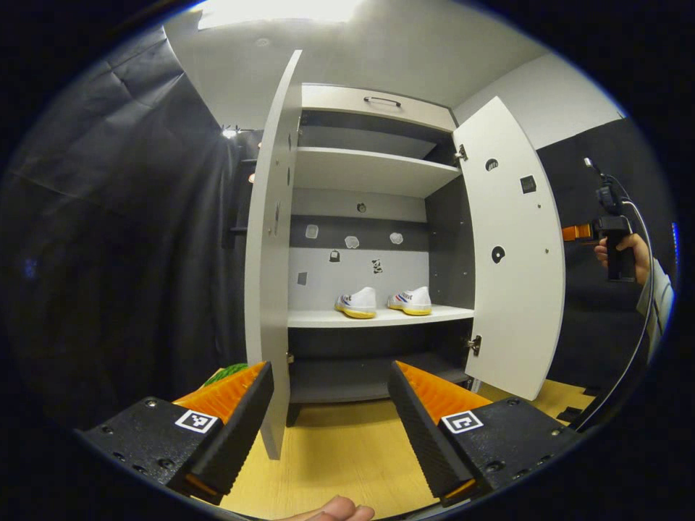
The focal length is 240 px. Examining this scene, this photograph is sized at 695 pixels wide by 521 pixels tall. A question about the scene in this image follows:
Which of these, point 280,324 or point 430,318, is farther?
point 430,318

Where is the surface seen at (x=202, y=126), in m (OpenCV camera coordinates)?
(-0.635, -0.691, 0.715)

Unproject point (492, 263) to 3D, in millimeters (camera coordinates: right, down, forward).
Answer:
(335, 5, 457)

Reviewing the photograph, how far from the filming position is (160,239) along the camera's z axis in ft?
1.92

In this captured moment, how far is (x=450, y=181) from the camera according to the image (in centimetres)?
63.8

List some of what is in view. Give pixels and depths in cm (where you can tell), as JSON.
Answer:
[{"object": "pale wooden floor", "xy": [332, 449]}, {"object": "shoe cabinet", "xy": [368, 239], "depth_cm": 78.4}]

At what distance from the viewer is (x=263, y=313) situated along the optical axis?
0.20 m

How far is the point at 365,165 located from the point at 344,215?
233mm

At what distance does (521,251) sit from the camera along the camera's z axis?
0.37 m

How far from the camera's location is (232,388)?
99mm

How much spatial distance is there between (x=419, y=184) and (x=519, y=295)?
506 mm

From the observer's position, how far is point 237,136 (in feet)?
3.40

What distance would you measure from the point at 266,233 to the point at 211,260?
0.89 meters

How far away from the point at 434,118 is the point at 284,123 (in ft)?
1.81

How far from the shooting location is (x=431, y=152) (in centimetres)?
71.7

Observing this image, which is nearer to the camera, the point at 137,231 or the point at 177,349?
the point at 137,231

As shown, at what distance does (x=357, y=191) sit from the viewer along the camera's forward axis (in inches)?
30.99

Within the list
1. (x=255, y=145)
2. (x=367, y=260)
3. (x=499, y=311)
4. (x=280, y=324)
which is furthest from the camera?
(x=255, y=145)
